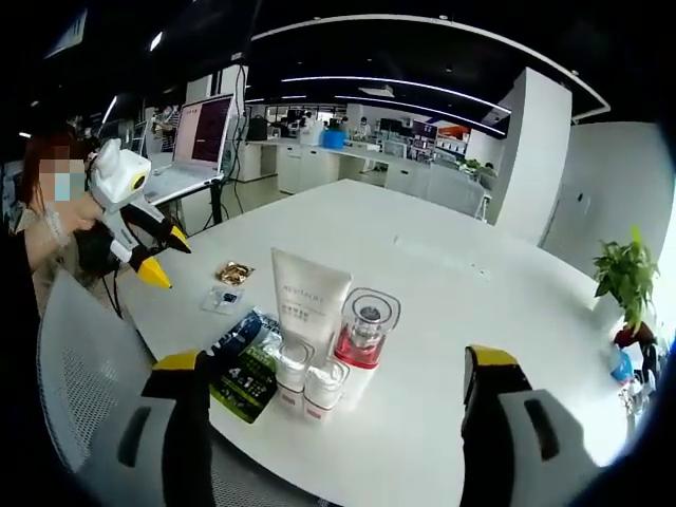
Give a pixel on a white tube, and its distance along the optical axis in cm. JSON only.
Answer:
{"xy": [308, 298], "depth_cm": 15.4}

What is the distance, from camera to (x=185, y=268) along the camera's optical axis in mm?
387

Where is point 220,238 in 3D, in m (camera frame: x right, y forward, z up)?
(-0.292, 0.505, 0.036)

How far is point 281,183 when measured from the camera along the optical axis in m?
3.099

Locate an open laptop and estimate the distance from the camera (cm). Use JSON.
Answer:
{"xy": [195, 148], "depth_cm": 53.9}

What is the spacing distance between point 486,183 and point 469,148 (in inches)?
82.31

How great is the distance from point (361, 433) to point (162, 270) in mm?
303

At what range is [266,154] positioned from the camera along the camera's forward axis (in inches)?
136.42

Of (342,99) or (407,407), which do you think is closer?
(407,407)

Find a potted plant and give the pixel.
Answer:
(623, 269)

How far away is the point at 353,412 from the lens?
0.691ft

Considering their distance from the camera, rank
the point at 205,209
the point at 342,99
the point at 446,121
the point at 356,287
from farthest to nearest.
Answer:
1. the point at 342,99
2. the point at 446,121
3. the point at 205,209
4. the point at 356,287

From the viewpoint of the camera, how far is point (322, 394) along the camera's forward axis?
0.143m

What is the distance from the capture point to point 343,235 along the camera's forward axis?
0.596m

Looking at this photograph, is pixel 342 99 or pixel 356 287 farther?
pixel 342 99

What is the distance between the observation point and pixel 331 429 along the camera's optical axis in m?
0.190

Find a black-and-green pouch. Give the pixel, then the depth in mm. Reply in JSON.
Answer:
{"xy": [243, 364], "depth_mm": 244}

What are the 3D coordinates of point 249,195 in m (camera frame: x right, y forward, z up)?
(-1.206, 2.870, 0.789)

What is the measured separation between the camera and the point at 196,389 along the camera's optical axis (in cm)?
6.5

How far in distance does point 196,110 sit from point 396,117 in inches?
211.46

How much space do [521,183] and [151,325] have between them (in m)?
2.898
